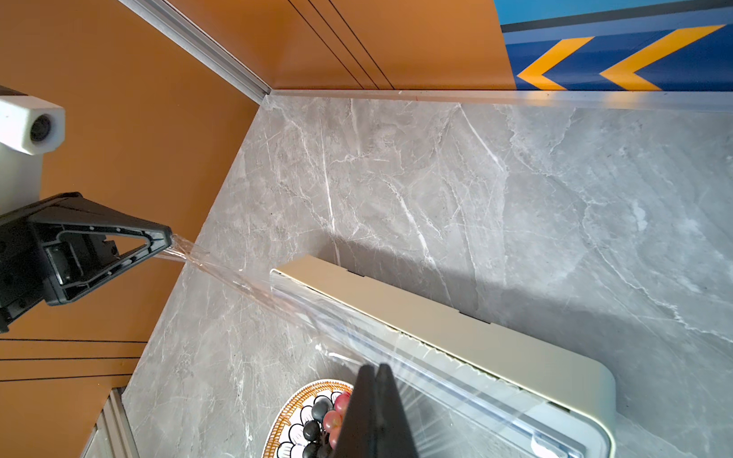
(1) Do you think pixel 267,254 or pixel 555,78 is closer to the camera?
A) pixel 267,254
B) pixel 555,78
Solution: B
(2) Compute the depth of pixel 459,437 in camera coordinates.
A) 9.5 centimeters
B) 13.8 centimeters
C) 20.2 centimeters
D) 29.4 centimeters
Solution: D
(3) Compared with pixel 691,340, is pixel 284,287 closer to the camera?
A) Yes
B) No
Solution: B
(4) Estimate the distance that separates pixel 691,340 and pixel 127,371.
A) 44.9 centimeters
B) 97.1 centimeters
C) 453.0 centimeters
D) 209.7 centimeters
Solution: B
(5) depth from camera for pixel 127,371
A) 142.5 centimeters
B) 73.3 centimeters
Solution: B
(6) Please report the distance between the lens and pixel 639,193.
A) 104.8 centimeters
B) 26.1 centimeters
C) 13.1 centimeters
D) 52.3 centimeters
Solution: B
